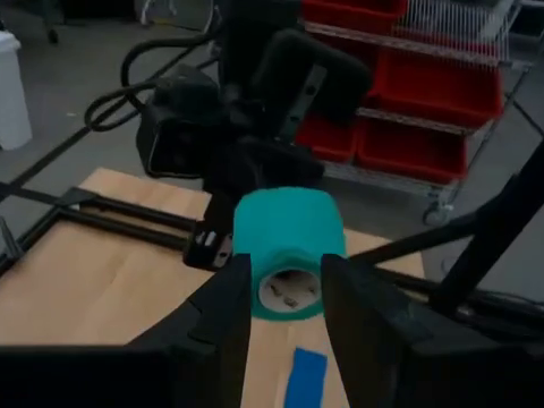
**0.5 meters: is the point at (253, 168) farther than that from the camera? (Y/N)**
N

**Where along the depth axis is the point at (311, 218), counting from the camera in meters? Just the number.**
0.16

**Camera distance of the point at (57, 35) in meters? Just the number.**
3.68

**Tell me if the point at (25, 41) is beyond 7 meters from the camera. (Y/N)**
N

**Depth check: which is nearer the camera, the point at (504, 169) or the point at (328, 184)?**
point at (328, 184)

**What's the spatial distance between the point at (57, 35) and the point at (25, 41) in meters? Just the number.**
0.33

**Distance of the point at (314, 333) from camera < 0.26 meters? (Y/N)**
N

